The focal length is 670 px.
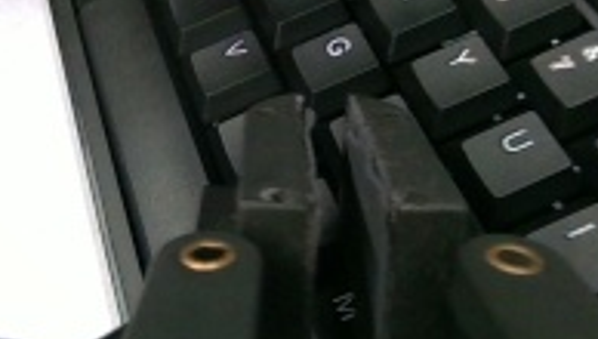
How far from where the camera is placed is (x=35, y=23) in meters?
0.17

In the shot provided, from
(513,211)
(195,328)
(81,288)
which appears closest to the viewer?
(195,328)

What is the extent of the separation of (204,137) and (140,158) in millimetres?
14

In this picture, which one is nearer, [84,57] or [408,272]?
[408,272]

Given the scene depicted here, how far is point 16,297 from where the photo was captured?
0.14 meters

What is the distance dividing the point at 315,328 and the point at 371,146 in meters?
0.03

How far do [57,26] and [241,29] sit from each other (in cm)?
4.9

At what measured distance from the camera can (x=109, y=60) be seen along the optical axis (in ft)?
0.47

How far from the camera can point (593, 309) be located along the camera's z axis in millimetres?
64

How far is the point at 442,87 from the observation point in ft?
0.41

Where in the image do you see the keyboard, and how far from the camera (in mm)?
[405,7], 133 mm

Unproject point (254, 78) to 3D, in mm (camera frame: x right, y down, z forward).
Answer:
(-9, -18, 133)

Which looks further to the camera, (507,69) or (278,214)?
(507,69)

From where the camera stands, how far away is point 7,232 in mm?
145

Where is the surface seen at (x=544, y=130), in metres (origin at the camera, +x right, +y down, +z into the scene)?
(0.042, -0.007, 0.117)

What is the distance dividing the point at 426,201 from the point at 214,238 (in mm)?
23

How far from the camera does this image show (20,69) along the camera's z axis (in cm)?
16.6

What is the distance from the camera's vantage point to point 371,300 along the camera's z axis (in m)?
0.08
